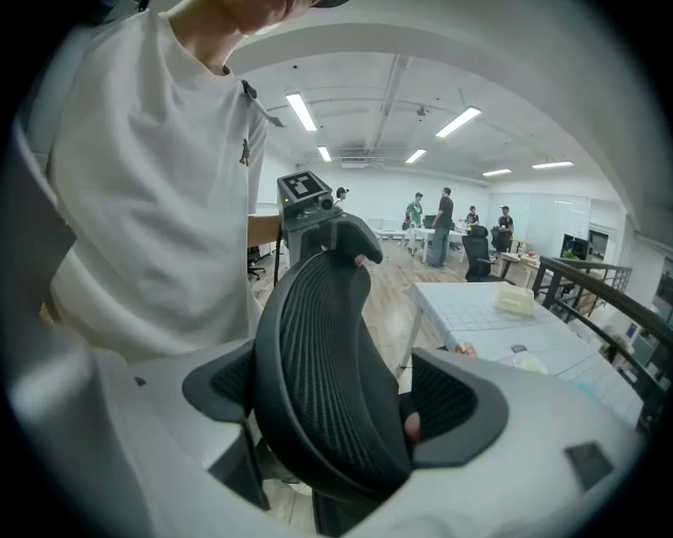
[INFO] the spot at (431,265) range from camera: 11.0 ft
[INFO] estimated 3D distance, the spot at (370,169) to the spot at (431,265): 12.9 ft
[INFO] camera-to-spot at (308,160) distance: 16.9 ft
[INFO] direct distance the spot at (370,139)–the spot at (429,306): 16.9 ft
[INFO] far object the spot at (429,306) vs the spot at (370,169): the spot at (370,169)
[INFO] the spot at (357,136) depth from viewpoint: 12.3 ft
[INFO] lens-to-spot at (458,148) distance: 12.0 ft
